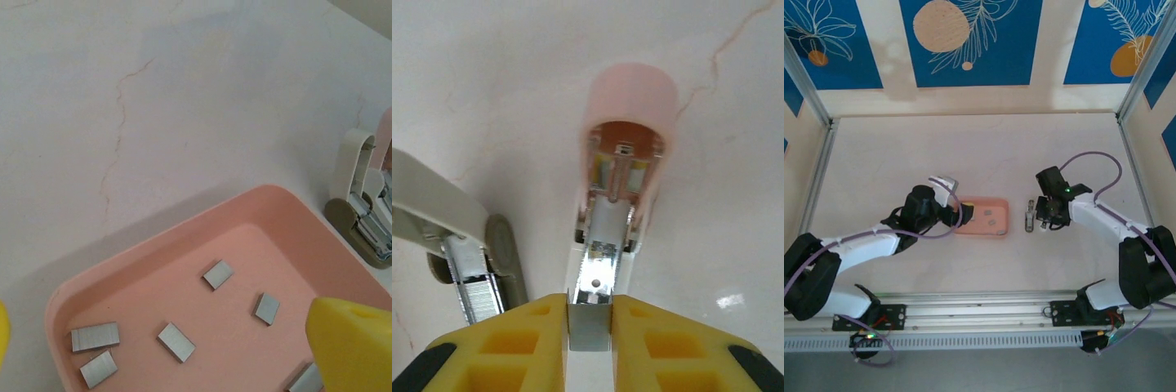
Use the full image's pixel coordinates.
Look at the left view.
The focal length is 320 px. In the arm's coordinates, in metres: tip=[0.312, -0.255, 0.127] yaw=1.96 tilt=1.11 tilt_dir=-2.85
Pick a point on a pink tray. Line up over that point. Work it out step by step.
Pink tray: at (136, 270)
Going straight down, the gripper lands at: (121, 373)
Error right in the picture ≈ 0.004 m
Error up in the picture ≈ 0.055 m
Picture right, in the arm's axes = (cos(yaw), sin(yaw)) = (cos(1.96), sin(1.96)) = (-0.379, 0.925)
Picture up, in the arm's axes = (-sin(yaw), cos(yaw)) = (-0.925, -0.379)
Move = error right · picture right + error up · picture up = 0.004 · (-0.379, 0.925) + 0.055 · (-0.925, -0.379) = (-0.052, -0.017) m
Goal = tip + move = (0.312, -0.255) + (-0.052, -0.017) = (0.260, -0.272) m
Distance to move = √((-0.052)² + (-0.017)²) = 0.055 m
Lined up before moving (within 0.02 m)? 0.055 ≥ 0.02, so no
